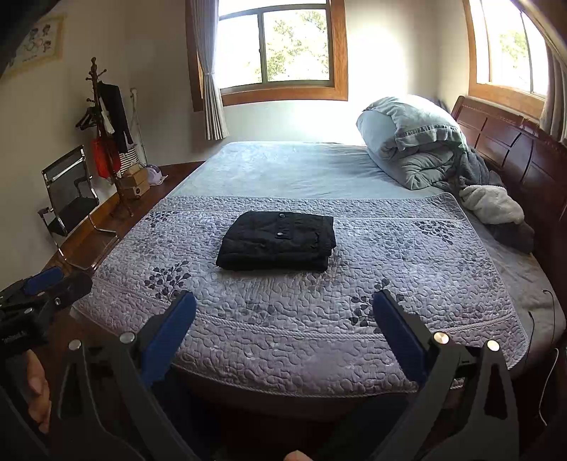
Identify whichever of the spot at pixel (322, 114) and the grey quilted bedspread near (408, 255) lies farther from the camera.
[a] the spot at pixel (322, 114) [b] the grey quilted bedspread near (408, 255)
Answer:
[a]
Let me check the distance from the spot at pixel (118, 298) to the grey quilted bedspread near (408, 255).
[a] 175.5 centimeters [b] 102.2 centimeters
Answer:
[b]
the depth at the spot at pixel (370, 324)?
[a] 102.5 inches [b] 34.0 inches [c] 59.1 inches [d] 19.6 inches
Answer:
[d]
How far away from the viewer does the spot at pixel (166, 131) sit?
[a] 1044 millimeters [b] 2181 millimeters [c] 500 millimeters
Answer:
[b]
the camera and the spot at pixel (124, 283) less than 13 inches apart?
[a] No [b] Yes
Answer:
[a]
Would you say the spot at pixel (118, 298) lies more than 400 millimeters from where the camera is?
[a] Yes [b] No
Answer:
[a]
